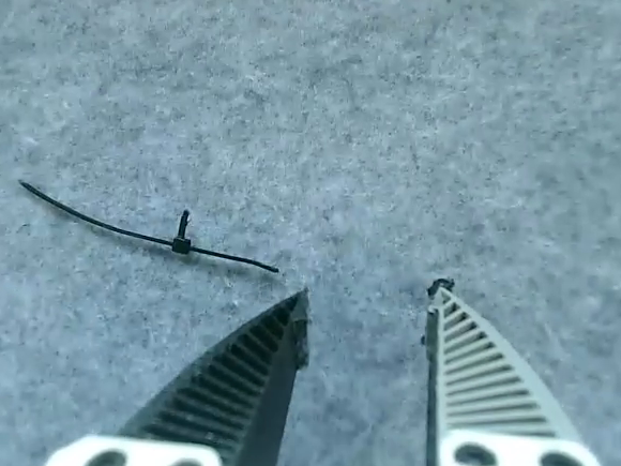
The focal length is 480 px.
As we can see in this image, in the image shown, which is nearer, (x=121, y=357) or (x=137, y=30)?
(x=121, y=357)

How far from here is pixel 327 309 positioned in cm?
14.3

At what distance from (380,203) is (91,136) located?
0.112 metres

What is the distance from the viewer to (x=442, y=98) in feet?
0.500

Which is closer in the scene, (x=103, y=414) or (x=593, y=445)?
(x=593, y=445)

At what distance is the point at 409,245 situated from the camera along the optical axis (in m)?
0.142

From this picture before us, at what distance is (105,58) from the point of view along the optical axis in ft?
0.630

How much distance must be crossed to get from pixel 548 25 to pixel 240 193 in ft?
0.365

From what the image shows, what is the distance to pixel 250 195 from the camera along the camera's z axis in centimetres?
16.0

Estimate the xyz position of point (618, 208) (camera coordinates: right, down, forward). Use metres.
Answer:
(0.085, -0.007, 0.131)

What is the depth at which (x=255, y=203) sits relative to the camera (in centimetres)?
15.9

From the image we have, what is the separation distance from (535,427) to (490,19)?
0.128 metres

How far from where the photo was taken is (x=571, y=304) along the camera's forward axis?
0.128 meters

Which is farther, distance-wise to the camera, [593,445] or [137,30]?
[137,30]

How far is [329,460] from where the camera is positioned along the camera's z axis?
0.132 metres

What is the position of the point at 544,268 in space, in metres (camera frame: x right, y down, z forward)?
(0.064, 0.010, 0.132)

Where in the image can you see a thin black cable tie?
(181,245)
